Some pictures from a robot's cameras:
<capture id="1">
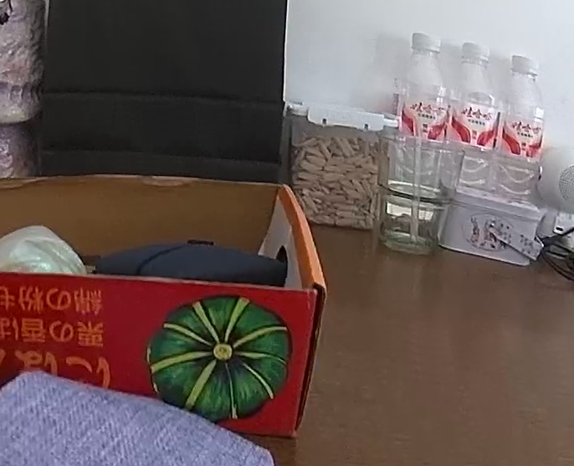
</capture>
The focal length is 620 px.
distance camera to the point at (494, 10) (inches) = 28.0
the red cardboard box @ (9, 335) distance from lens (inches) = 9.5
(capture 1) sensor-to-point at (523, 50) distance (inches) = 28.4
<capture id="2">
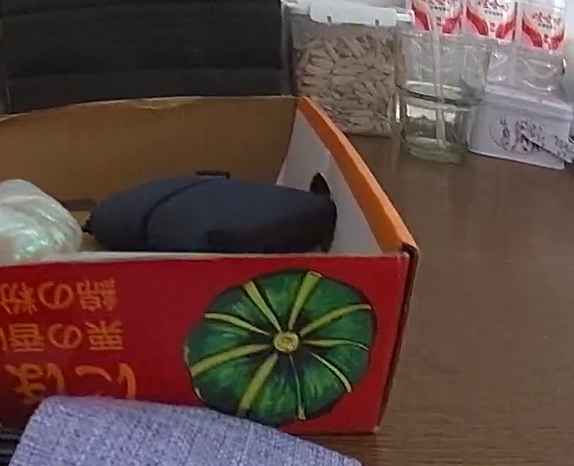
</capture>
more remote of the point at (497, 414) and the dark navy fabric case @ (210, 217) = dark navy fabric case @ (210, 217)
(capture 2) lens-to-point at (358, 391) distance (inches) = 7.9
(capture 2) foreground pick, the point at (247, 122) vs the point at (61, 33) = point at (247, 122)
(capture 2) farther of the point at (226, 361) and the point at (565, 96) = point at (565, 96)
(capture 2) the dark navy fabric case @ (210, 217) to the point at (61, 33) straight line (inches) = 14.4
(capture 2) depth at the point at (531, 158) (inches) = 22.3
